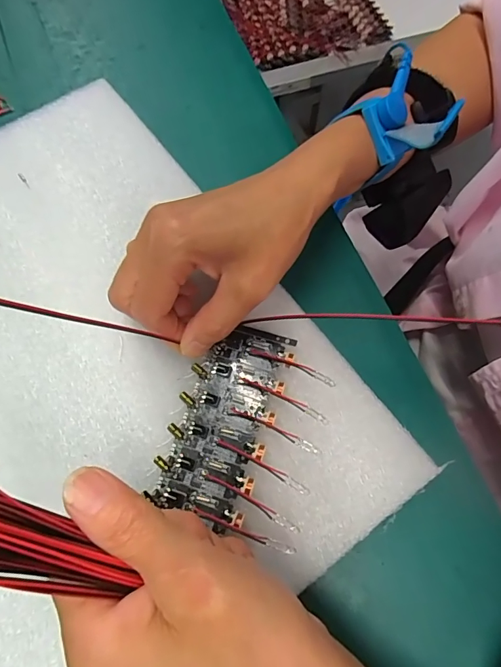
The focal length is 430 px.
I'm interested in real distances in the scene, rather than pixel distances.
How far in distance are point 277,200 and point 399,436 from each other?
124 millimetres

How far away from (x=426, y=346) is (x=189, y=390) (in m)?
0.209

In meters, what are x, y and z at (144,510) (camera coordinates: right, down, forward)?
(-0.034, 0.056, 0.138)

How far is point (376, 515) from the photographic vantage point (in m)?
0.197

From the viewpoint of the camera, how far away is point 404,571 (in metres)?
0.196

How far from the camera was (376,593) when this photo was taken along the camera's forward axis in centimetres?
19.5

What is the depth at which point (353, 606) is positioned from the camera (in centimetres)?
19.3

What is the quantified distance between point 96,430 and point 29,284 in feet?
0.302

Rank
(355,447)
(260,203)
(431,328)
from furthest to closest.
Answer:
(431,328) → (355,447) → (260,203)

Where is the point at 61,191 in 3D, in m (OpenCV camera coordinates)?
(-0.114, -0.085, 0.261)

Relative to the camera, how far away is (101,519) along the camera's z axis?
0.134 metres

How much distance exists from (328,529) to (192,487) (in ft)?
0.211

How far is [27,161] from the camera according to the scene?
0.876ft

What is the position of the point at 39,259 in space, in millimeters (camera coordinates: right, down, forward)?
(-118, -42, 243)

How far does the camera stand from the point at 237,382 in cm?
21.6

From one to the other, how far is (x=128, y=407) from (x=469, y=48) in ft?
0.932

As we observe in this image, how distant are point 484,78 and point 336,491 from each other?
25.8 cm

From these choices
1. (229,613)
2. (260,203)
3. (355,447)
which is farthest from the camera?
(355,447)

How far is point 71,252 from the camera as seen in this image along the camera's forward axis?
0.245m

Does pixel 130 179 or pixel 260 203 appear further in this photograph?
pixel 130 179

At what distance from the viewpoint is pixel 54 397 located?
21.6 centimetres

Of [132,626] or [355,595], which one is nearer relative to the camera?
[132,626]

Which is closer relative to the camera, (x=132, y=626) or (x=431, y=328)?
(x=132, y=626)
